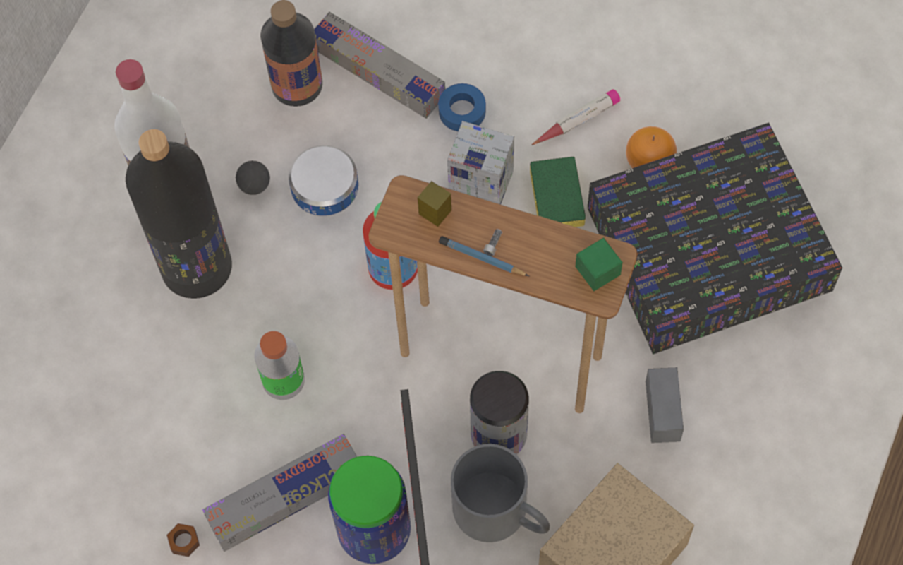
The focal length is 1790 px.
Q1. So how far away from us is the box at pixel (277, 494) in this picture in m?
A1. 2.03 meters.

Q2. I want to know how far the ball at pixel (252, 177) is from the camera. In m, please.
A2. 2.19 meters.

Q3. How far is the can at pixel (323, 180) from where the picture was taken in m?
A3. 2.20 meters.

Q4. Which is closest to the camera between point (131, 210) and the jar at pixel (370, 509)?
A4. The jar at pixel (370, 509).

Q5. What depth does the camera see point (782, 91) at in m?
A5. 2.28 meters.

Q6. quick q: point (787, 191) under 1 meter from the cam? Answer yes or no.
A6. No.

